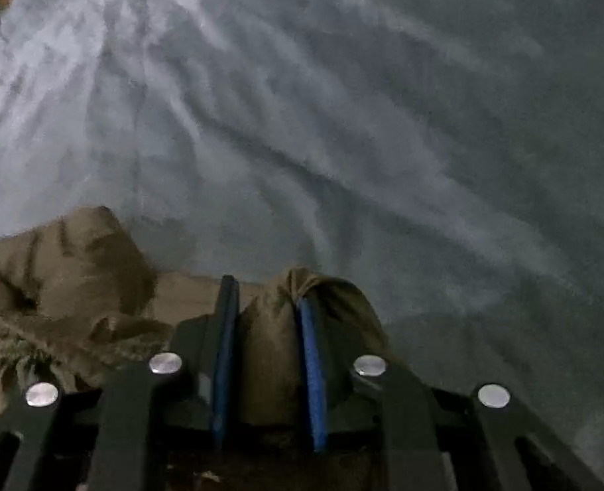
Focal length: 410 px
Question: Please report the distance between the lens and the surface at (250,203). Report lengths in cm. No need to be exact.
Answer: About 35 centimeters

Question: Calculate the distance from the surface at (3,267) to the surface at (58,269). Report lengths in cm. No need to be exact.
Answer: About 8 centimeters

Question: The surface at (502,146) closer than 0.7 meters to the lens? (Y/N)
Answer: Y

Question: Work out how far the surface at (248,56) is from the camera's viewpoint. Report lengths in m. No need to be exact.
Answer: About 0.46 meters

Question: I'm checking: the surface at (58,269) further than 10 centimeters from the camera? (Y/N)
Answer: Y

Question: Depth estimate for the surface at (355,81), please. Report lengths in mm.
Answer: About 395 millimeters

